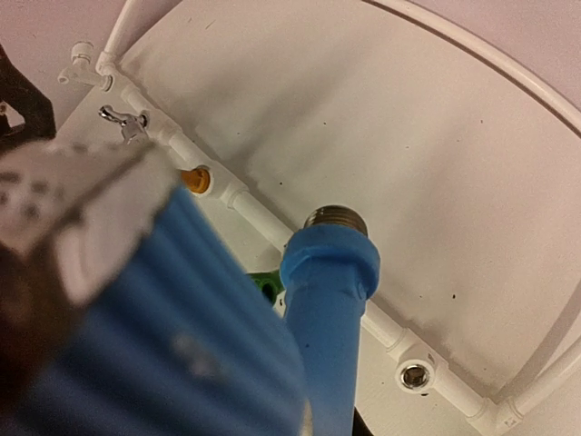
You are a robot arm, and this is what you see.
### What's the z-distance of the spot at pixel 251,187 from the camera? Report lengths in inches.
~15.3 inches.

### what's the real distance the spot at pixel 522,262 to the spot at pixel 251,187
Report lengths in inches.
~13.5 inches.

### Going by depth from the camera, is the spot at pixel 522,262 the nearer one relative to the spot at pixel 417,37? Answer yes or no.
Yes.

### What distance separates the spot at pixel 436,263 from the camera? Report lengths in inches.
~12.3 inches.

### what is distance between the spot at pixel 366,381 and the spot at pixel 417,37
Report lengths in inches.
~18.6 inches.

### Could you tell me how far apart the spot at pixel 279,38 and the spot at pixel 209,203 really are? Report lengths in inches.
~11.3 inches.

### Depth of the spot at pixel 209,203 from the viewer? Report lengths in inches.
~15.6 inches.

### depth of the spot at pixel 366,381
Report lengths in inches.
~11.8 inches.

